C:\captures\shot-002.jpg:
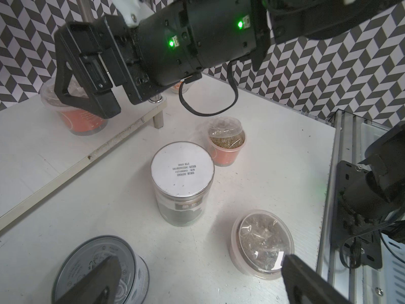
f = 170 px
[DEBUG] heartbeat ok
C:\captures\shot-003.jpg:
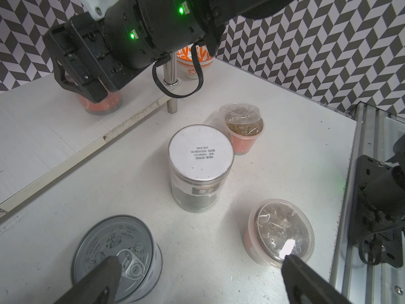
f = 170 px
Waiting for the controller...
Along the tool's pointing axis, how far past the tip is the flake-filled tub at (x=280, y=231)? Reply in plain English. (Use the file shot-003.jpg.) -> Around 8.5 cm to go.
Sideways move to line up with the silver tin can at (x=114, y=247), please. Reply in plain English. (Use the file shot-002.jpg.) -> That's 8.2 cm to the left.
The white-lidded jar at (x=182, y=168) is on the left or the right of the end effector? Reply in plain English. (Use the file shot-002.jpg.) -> Left.
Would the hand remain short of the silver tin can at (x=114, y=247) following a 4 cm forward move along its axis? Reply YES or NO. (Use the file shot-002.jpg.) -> YES
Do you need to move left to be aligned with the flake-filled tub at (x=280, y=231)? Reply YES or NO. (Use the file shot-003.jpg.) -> NO
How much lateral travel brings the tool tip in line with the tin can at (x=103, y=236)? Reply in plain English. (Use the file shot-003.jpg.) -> It's 8.8 cm to the left.
